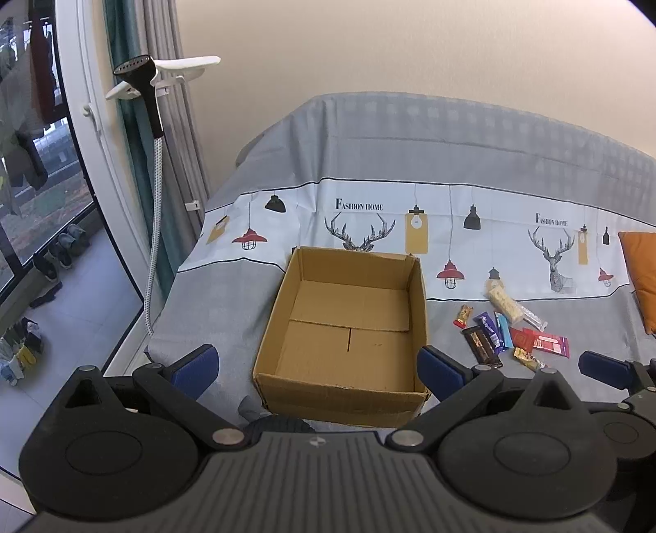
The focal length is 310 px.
**With the open cardboard box seen at (x=349, y=324) as zero, what's the depth of the point at (x=352, y=174)?**
~14.0 cm

**Which is the more distant of the point at (x=371, y=174) and the point at (x=104, y=302)?**
the point at (x=104, y=302)

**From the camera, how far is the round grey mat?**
not visible

**Give the 3D distance separating the point at (x=365, y=247) and the dark chocolate bar seen at (x=482, y=347).**
~39.6 cm

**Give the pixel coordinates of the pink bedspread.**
pink bedspread not visible

